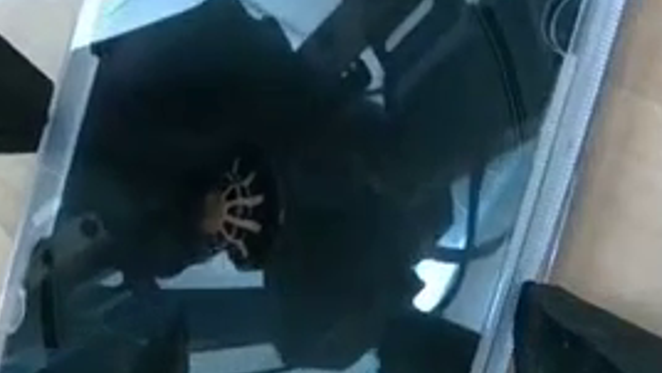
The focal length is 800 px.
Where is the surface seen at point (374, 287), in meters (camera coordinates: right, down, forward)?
(0.006, 0.016, 0.129)

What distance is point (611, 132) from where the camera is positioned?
11.1 cm

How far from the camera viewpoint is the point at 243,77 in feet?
0.506

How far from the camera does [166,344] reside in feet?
0.294

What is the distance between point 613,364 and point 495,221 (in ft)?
0.128

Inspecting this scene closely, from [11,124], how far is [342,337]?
9.7 centimetres

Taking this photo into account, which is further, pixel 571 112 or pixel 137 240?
pixel 137 240

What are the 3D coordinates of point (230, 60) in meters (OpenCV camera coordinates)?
(-0.020, -0.025, 0.158)

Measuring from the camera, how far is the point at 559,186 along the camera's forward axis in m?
0.114

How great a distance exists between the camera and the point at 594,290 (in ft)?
0.361

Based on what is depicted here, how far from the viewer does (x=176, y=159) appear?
6.40 inches

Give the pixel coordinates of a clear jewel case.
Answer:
(334,186)

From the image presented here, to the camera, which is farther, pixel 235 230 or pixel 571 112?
pixel 235 230

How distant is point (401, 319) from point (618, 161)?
39 millimetres

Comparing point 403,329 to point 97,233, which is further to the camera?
point 97,233

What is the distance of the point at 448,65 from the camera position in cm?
12.7

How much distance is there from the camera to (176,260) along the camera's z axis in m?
0.158

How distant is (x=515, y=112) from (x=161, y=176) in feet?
0.256
